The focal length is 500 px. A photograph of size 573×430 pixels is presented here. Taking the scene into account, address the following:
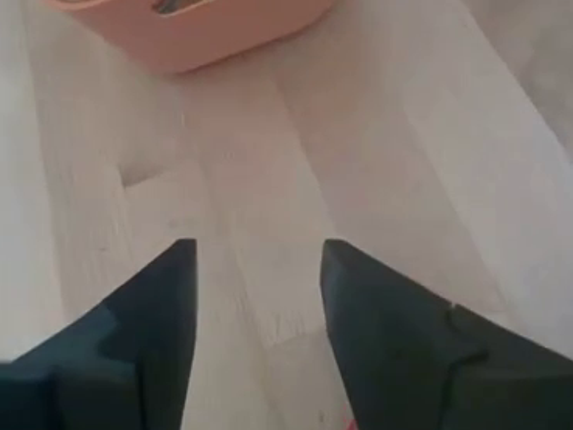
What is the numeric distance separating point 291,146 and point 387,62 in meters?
0.060

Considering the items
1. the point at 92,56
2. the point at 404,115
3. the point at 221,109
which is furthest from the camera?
the point at 92,56

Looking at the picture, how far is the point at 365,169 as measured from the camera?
0.231 meters

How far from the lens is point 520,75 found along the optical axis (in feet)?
0.750

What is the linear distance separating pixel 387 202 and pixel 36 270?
18.1cm

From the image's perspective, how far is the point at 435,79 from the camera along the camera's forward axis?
0.237 meters

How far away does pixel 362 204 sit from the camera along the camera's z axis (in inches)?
8.91

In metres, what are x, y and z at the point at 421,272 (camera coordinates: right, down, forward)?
(0.052, 0.022, 0.212)

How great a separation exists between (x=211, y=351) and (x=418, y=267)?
0.093 meters

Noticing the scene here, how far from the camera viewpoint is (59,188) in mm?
266

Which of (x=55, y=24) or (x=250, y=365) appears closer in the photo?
(x=250, y=365)

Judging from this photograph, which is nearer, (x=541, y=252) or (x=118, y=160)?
(x=541, y=252)

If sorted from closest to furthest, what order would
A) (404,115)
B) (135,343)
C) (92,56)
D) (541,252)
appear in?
(135,343) < (541,252) < (404,115) < (92,56)

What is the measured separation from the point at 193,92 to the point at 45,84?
0.347 feet

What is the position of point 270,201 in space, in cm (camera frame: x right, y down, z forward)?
(-0.8, -0.7, 23.6)

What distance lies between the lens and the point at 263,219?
0.768 feet

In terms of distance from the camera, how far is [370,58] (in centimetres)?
24.8

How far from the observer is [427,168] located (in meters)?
0.225

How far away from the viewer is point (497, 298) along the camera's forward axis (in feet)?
0.667

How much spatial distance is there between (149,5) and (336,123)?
100mm

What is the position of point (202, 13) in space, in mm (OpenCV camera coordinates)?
(-37, -90, 217)

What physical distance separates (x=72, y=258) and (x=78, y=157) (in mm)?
59

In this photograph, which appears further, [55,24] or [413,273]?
[55,24]
